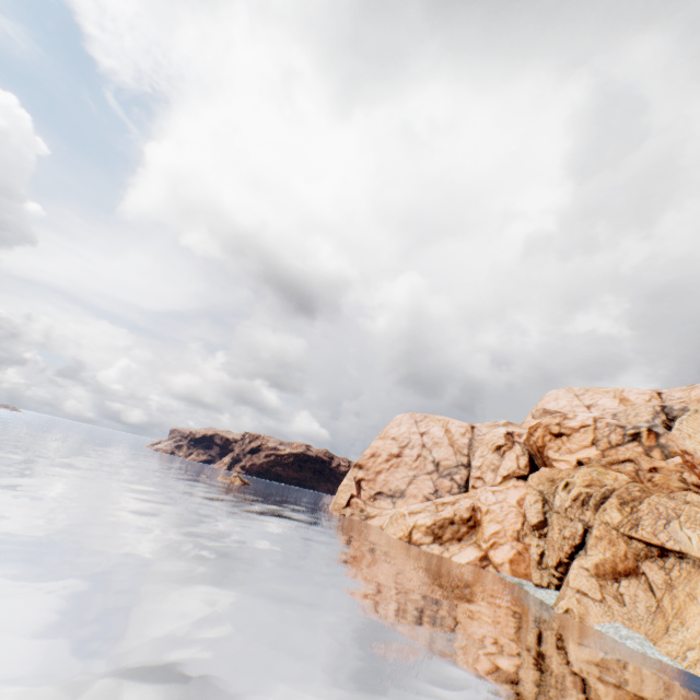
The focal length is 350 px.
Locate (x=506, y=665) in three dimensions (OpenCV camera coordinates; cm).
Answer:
(836, 1681, 1864)

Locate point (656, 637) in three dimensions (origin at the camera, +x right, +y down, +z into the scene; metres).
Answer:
(24.35, 22.79, 27.78)

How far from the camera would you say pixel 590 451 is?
179 ft

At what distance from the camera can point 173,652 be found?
515 inches

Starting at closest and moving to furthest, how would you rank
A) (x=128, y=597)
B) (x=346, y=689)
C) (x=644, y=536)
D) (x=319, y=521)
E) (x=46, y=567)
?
(x=346, y=689)
(x=128, y=597)
(x=46, y=567)
(x=644, y=536)
(x=319, y=521)

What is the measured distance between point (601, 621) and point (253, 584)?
30.7m

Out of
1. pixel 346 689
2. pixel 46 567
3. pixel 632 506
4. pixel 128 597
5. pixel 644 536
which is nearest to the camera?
pixel 346 689

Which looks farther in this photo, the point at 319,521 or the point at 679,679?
the point at 319,521

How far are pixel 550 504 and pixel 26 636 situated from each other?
4758 centimetres

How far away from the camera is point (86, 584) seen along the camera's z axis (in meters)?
16.8

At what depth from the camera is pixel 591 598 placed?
32.3 metres

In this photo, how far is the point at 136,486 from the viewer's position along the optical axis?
48.1 metres

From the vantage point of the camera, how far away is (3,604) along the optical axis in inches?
538

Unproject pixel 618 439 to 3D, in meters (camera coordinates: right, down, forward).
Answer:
(41.19, 13.67, 53.69)

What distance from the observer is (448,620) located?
23.4m

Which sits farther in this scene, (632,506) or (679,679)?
(632,506)

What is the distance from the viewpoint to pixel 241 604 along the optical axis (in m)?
18.6

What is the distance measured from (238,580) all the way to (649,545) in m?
37.8

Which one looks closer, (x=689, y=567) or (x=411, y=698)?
(x=411, y=698)

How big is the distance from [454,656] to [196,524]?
2595 centimetres

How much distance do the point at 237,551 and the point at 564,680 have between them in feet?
73.8

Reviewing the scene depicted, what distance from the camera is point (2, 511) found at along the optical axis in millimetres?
24688

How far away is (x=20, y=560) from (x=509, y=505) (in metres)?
56.2
